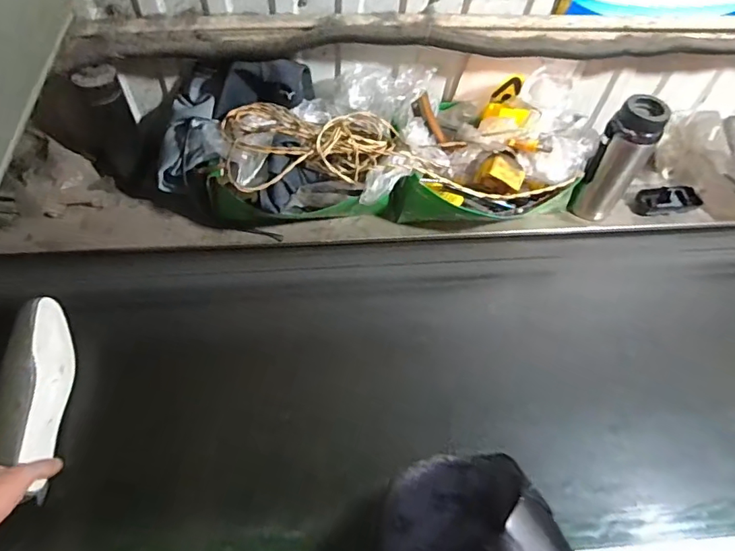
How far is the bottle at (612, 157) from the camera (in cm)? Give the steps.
Edges: (652, 95), (587, 220)
Physical size ≈ 26.7 cm
Size in the image = sqrt((652 - 587)^2 + (220 - 95)^2) = 141 px
Focal length ≈ 500 px
Distance = focal length * physical size / size in the image = 500 * 26.7 / 141 = 94.7 cm
